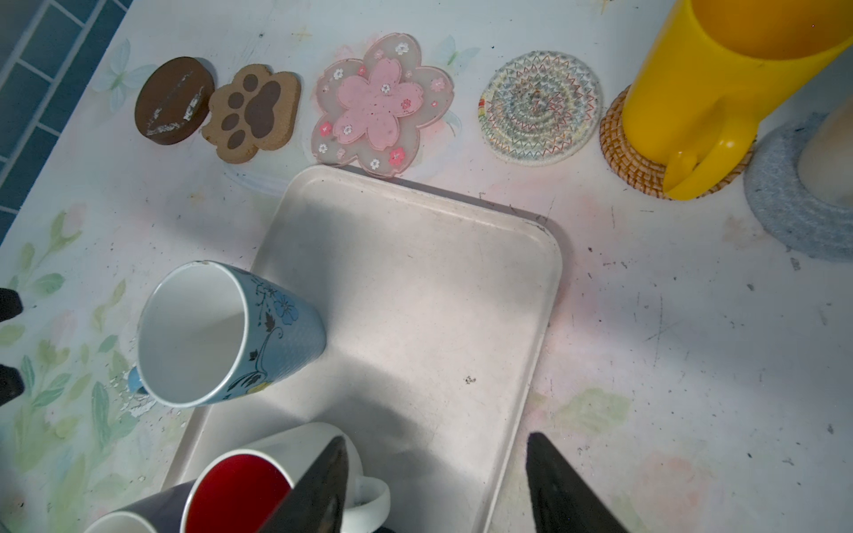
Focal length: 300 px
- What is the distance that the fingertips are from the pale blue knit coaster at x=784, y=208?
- ~29.6 centimeters.
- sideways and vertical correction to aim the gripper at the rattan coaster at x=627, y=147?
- 16.3 centimeters right, 6.6 centimeters up.
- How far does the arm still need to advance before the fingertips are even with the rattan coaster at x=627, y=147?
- ~20.3 centimeters.
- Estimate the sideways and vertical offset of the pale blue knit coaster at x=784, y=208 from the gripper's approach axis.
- 25.3 centimeters right, 3.4 centimeters up.
